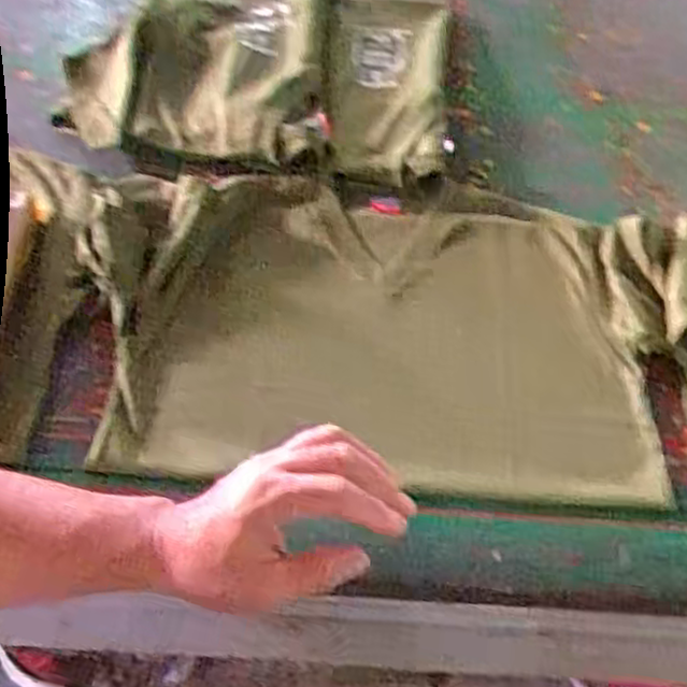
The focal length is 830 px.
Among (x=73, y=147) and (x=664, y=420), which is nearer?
(x=664, y=420)

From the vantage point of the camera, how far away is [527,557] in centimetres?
66.1

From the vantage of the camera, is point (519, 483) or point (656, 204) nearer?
point (519, 483)

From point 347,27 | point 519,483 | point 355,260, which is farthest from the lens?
point 347,27

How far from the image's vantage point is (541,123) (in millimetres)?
995

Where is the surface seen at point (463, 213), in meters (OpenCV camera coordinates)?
(0.126, -0.136, 0.865)

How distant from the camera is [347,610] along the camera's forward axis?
620 millimetres

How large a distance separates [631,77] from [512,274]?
48.8 centimetres

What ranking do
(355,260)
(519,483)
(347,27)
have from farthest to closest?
(347,27) → (355,260) → (519,483)

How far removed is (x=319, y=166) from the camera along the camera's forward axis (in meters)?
0.887

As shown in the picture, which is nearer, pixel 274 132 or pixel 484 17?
pixel 274 132

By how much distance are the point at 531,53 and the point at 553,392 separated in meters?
0.532

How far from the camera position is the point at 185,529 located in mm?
501

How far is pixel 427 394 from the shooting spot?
76.2 centimetres

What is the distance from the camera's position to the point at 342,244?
0.845 meters

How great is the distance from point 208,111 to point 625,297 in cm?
48.8

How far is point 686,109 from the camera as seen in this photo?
3.426 feet

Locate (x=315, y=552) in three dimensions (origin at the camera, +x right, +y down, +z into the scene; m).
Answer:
(-0.017, 0.126, 0.508)

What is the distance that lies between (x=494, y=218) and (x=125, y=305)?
0.381 meters

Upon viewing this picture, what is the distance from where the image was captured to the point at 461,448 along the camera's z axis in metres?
0.718

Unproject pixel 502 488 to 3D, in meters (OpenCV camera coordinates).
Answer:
(0.134, 0.122, 0.701)

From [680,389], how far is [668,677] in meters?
0.252

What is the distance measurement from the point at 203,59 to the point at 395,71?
23.2 cm
